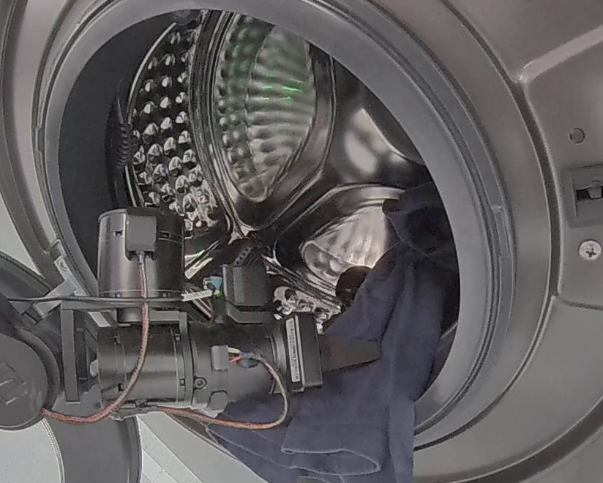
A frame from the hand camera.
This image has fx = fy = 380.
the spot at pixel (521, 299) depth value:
146 mm.
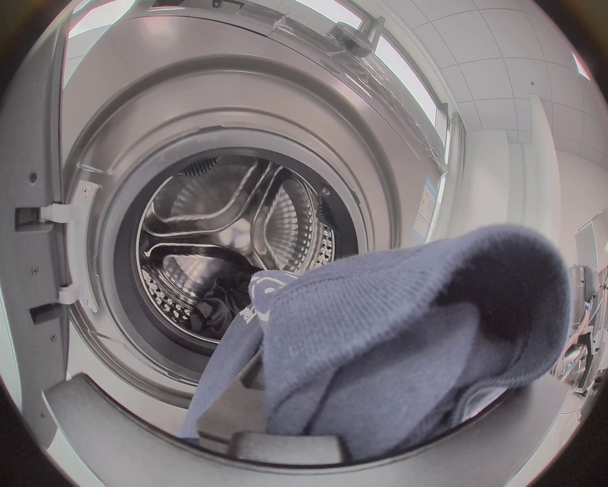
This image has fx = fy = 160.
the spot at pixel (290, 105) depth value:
130 mm.
